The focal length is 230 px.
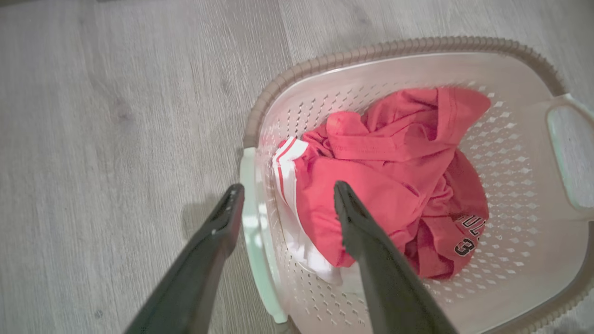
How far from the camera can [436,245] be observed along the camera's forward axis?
9.67 inches

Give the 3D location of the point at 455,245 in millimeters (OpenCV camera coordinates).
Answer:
(179, 95, 250)

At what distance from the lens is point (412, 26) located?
389mm

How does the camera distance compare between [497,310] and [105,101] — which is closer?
[497,310]

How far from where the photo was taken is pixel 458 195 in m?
0.285

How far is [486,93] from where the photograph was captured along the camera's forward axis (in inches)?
9.76

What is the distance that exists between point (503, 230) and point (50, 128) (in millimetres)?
600

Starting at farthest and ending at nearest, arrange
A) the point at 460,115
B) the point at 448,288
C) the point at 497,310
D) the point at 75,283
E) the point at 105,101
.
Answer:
the point at 105,101, the point at 75,283, the point at 460,115, the point at 448,288, the point at 497,310

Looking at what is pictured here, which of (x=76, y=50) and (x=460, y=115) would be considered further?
(x=76, y=50)

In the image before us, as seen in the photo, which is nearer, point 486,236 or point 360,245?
point 360,245

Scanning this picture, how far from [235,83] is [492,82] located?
319mm

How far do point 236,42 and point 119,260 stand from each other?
0.345 metres

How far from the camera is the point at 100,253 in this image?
0.931 ft

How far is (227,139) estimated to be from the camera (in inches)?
12.70

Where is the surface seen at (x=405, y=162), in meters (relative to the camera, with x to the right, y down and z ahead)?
(0.127, 0.002, 0.265)

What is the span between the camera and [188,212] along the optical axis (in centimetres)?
30.1

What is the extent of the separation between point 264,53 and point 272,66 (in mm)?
24

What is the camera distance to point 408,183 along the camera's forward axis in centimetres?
26.4

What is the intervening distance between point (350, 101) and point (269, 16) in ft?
0.721

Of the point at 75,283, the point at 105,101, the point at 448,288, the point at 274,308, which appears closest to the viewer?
the point at 274,308

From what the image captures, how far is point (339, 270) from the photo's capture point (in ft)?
0.826

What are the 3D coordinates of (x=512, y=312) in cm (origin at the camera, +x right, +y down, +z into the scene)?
(17.7, 12.4, 17.4)

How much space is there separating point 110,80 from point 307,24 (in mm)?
311
